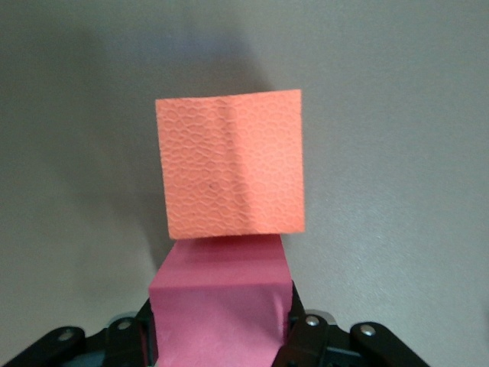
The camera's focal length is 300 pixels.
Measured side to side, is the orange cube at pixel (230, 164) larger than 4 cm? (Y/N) Y
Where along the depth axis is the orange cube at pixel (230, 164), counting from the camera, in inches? 4.8 in
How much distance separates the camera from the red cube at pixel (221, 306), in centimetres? 12.7 cm
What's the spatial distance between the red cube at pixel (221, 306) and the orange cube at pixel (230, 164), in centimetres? 6.1 cm
